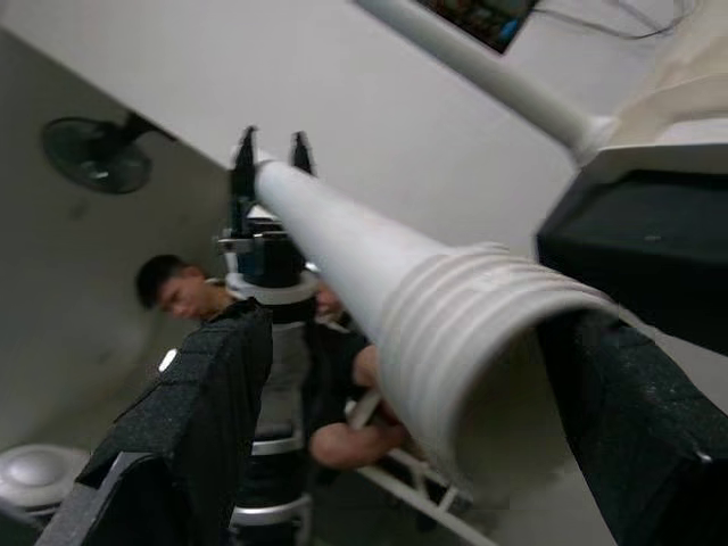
[INFO] closer to viewer the surface at (532, 436) vs the surface at (275, 507): The surface at (532, 436).
[INFO] the surface at (234, 223) camera distance: 35 cm.
[INFO] the surface at (614, 455) distance from lens: 7 cm.
[INFO] estimated depth of the surface at (631, 336): 8 cm.
[INFO] the surface at (355, 307) camera depth: 13 cm.
[INFO] range to the surface at (440, 334): 8 cm.
